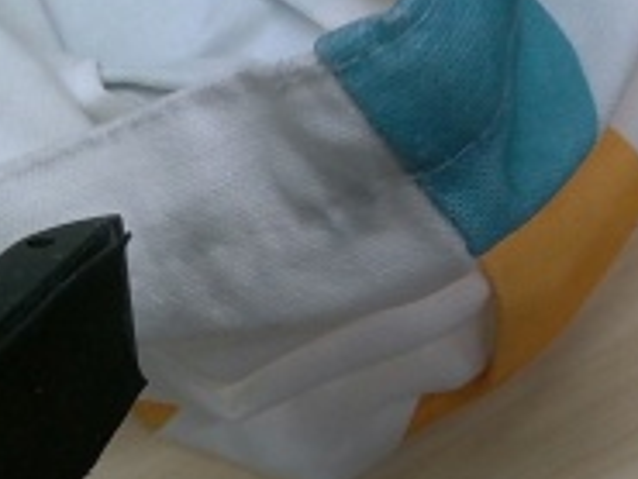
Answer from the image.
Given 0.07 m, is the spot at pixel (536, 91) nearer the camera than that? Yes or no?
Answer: no
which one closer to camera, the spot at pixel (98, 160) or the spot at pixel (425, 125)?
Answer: the spot at pixel (425, 125)
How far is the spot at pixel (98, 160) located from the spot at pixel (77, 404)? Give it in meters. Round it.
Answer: about 0.05 m
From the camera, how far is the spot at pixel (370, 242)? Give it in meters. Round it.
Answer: about 0.11 m
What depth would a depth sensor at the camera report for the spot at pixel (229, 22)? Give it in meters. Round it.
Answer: about 0.24 m
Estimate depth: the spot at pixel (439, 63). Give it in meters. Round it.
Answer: about 0.09 m
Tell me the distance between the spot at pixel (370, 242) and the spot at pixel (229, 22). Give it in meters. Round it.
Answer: about 0.15 m
